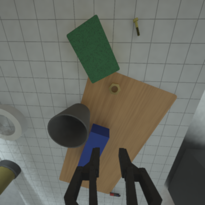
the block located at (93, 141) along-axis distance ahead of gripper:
4 inches
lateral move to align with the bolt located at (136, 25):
2 inches right
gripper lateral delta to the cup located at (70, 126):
4 inches left
